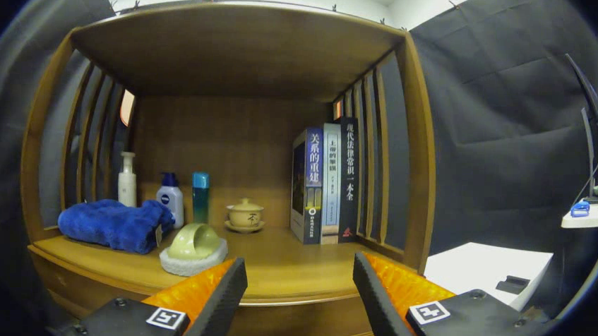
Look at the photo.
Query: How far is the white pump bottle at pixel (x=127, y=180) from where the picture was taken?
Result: It's about 43 centimeters away.
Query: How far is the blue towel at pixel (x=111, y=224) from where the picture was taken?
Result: It's about 24 centimeters away.
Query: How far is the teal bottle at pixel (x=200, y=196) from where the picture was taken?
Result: It's about 47 centimeters away.
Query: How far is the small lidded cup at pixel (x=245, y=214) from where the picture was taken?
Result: It's about 48 centimeters away.
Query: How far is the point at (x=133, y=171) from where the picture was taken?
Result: It's about 45 centimeters away.
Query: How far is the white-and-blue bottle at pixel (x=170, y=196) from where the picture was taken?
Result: It's about 46 centimeters away.
